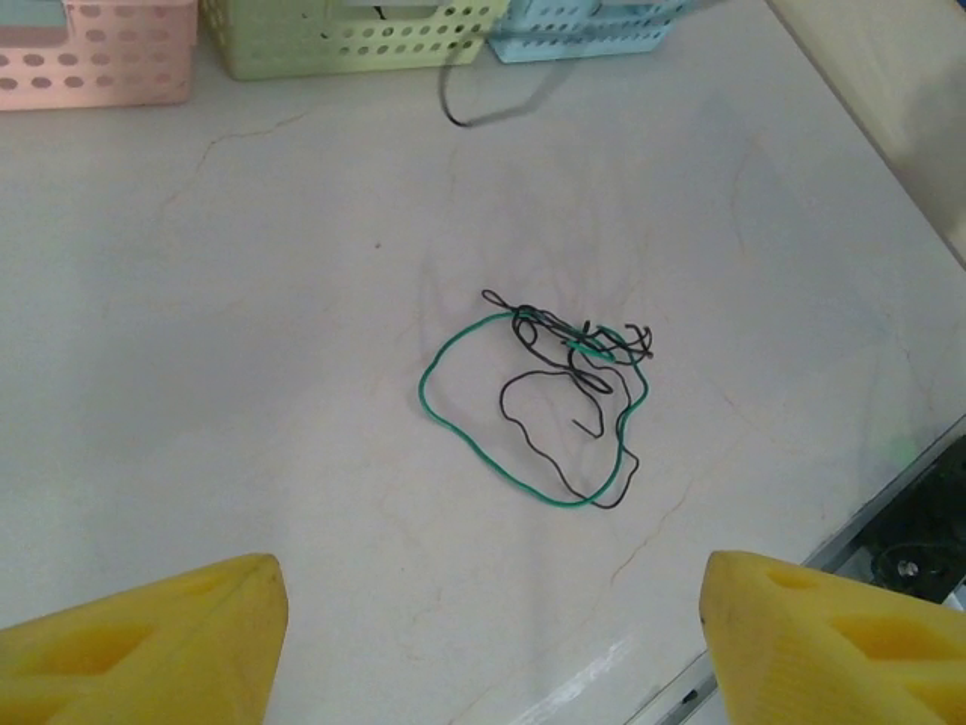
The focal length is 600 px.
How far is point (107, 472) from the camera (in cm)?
27.4
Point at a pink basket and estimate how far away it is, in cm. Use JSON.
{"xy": [123, 52], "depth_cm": 31.0}
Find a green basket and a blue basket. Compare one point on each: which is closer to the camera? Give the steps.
Green basket: pixel (269, 38), depth: about 36.0 cm
Blue basket: pixel (538, 29), depth: about 46.6 cm
Depths: 36.0 < 46.6
Closer: green basket
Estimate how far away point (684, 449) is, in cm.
40.7
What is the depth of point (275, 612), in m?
0.091
